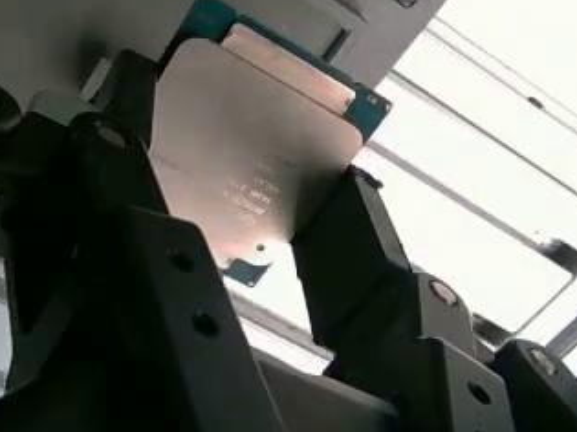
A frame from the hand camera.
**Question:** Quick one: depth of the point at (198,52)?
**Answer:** 13.1cm.

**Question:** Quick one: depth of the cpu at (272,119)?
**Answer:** 14.0cm.

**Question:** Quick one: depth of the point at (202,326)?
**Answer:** 8.0cm.

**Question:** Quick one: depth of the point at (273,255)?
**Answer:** 15.6cm.

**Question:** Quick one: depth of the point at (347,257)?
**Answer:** 13.9cm.

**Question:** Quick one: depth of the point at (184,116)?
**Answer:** 13.7cm.

